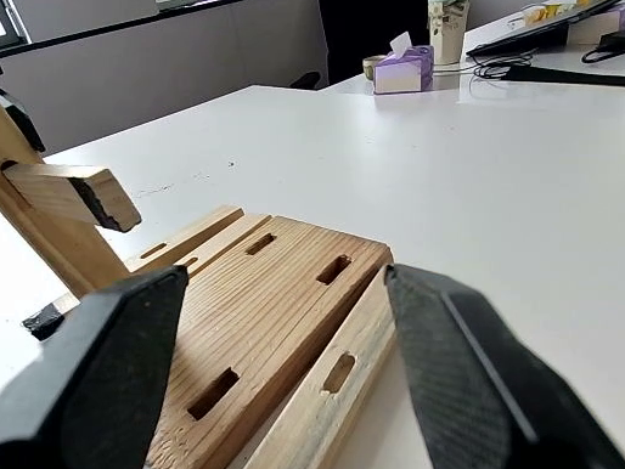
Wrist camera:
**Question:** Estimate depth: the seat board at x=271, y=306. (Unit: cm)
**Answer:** 24.5

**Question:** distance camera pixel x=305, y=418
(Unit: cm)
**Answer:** 17.6

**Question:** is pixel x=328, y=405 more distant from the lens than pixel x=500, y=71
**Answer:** No.

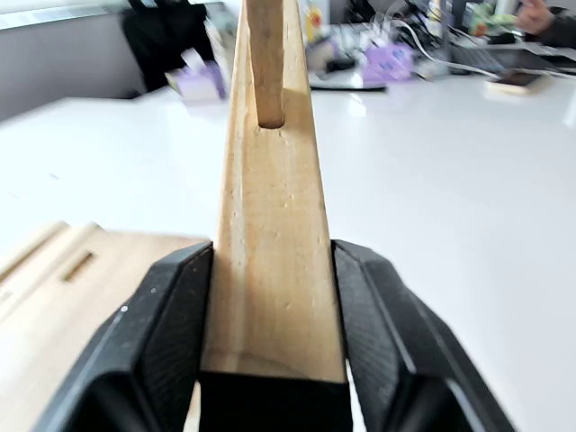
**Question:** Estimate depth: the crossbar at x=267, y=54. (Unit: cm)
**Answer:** 9.6

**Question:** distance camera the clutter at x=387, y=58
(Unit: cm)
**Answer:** 58.9

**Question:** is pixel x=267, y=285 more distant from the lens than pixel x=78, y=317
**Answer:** No.

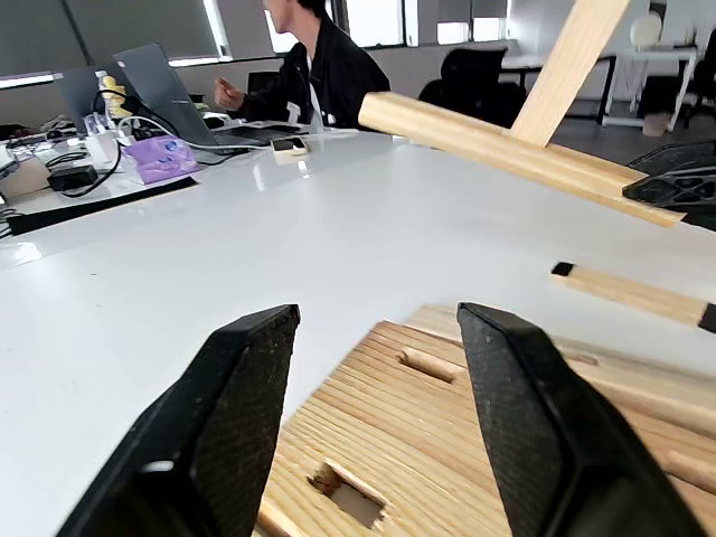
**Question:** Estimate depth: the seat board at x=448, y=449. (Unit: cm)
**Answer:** 16.4

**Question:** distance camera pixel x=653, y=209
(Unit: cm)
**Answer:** 23.1

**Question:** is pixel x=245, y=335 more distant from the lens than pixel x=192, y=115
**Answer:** No.

